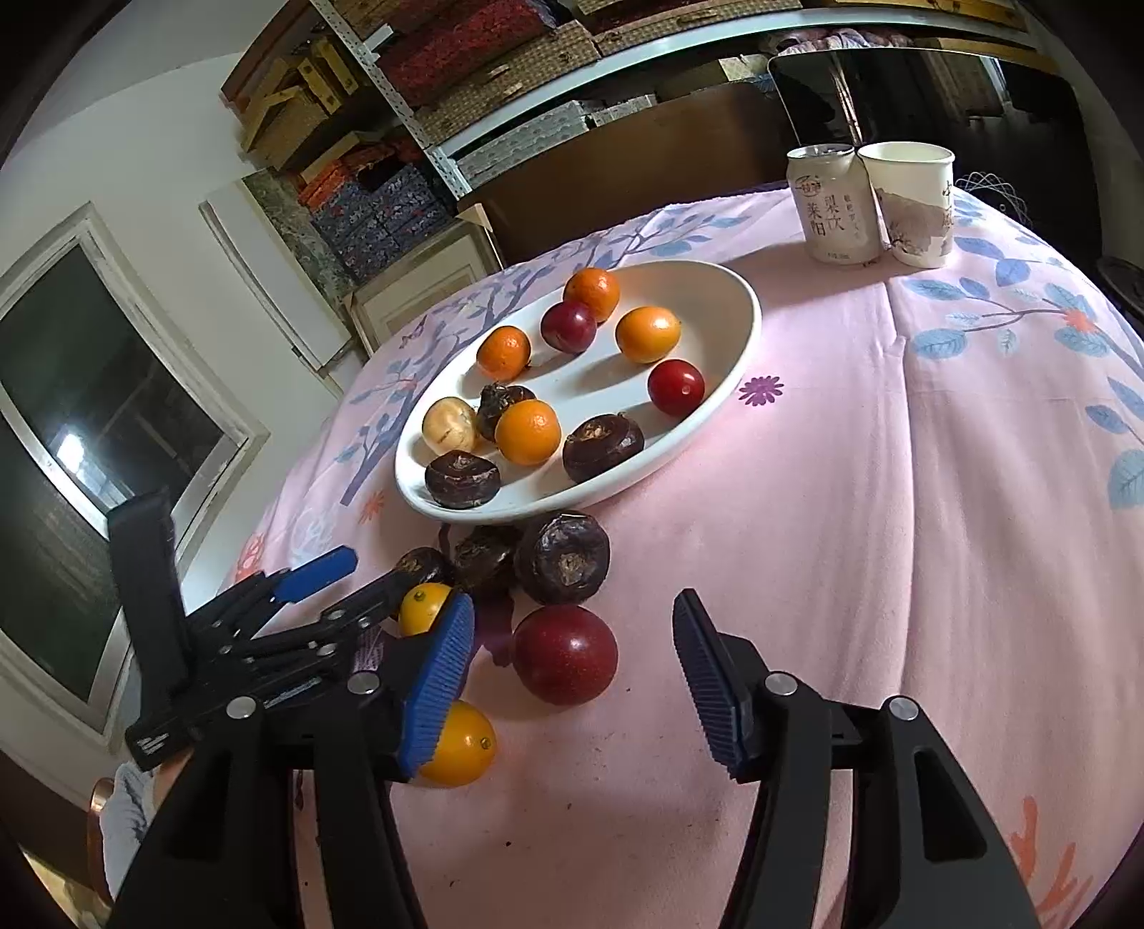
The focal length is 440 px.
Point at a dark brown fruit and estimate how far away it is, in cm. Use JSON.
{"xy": [605, 440], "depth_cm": 20.3}
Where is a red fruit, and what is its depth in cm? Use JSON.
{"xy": [565, 656], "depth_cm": 14.3}
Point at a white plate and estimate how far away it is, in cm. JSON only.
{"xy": [713, 301], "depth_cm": 26.1}
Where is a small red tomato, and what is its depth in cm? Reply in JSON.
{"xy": [677, 388], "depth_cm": 20.4}
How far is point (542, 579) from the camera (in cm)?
17.1
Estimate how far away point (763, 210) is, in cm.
37.0
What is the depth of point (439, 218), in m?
1.18
